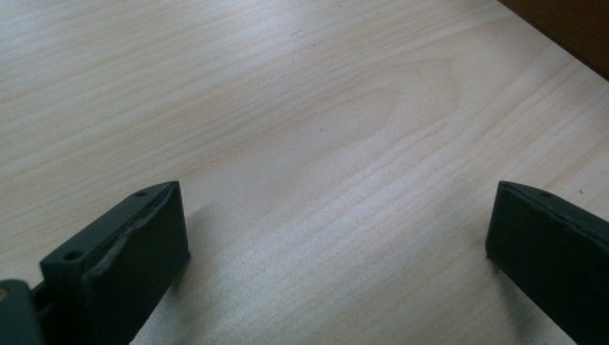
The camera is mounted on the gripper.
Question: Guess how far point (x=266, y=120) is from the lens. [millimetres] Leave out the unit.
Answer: 120

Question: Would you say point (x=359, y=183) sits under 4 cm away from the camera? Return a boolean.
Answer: false

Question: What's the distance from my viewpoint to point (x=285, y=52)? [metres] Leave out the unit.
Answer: 0.136

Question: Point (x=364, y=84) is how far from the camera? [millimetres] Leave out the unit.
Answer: 128

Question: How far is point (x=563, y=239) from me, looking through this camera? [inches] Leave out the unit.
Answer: 2.4

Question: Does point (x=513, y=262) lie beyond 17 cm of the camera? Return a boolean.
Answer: false

